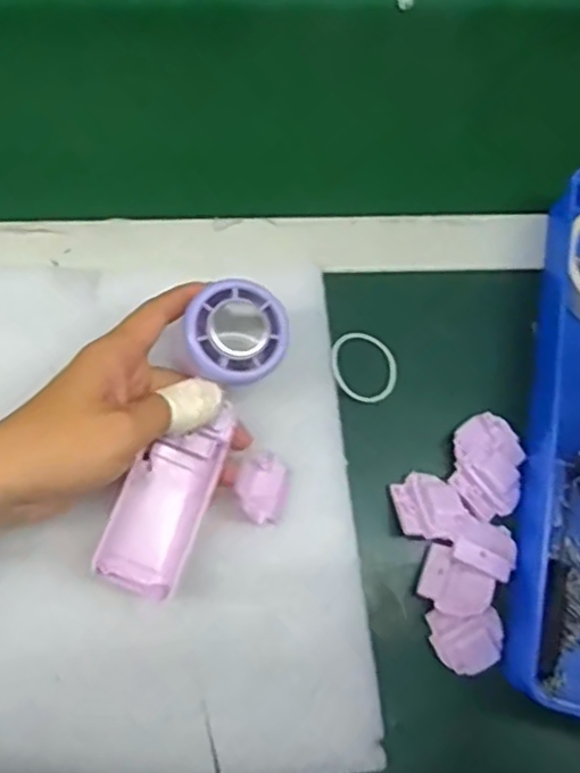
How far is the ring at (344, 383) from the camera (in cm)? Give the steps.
Endpoints: (364, 332), (364, 404)
Actual size ≈ 4.4 cm
Size in pixels = 404 - 332 = 72 px
Focal length ≈ 720 px
Distance from the camera = focal length * actual size / size in pixels = 720 * 4.4 / 72 = 44.0 cm
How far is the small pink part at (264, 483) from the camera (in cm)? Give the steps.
Endpoints: (260, 450), (260, 525)
Actual size ≈ 4.1 cm
Size in pixels = 525 - 450 = 75 px
Distance from the camera = focal length * actual size / size in pixels = 720 * 4.1 / 75 = 39.4 cm
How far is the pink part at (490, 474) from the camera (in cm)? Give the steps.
Endpoints: (486, 412), (486, 521)
Actual size ≈ 6.3 cm
Size in pixels = 521 - 412 = 109 px
Distance from the camera = focal length * actual size / size in pixels = 720 * 6.3 / 109 = 41.6 cm
